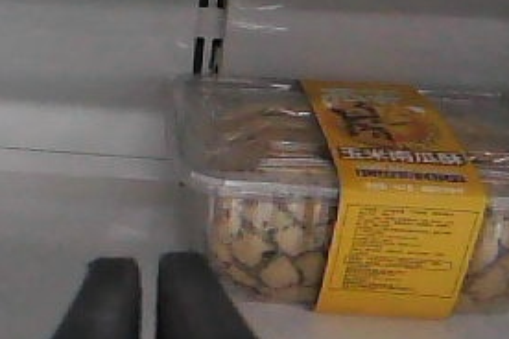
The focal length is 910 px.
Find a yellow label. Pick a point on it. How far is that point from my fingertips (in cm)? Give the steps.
Where the fingertips would meet: at (143, 322), depth ≈ 12.0 cm
Yellow label: at (412, 190), depth ≈ 45.4 cm
Forward = object depth - fingertip depth = 45.4 - 12.0 = 33.4 cm
Right of the fingertips ≈ 13.4 cm
Down from the fingertips ≈ 1.7 cm
Total distance = √(forward² + right² + down²) = √(33.4² + 13.4² + 1.7²) = 36.0 cm
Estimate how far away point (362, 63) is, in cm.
59.7
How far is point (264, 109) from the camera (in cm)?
54.4
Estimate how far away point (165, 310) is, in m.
0.101
